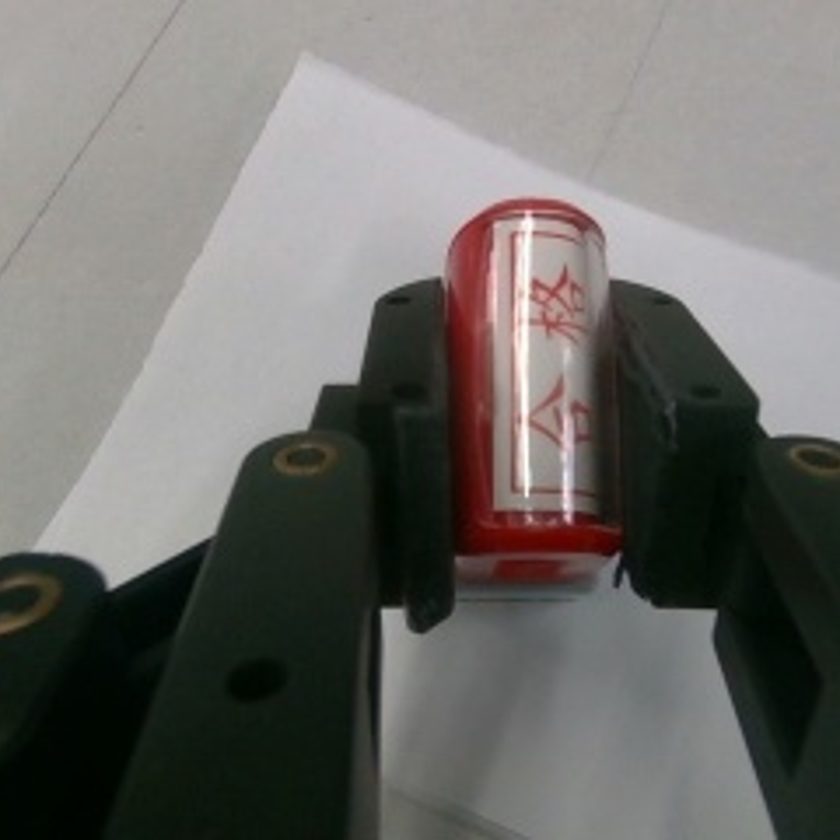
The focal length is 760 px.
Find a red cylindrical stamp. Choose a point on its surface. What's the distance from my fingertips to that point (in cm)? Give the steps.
Where the fingertips would meet: at (502, 387), depth ≈ 10.8 cm
Red cylindrical stamp: at (526, 264), depth ≈ 10.3 cm
Ahead = object depth - fingertip depth = 10.3 - 10.8 = -0.5 cm
Right of the fingertips ≈ 0.3 cm
Down from the fingertips ≈ -1.6 cm
Straight-line distance = √(ahead² + right² + down²) = √((-0.5)² + 0.3² + (-1.6)²) = 1.7 cm
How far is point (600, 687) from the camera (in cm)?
11.7
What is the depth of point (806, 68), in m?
0.15
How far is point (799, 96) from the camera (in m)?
0.15
